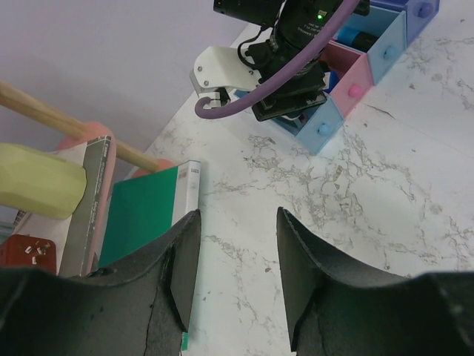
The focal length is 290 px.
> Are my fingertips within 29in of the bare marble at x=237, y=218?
Yes.
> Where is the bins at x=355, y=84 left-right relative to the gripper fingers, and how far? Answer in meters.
Right by 0.172m.
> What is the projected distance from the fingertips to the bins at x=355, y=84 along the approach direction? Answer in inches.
11.8in.
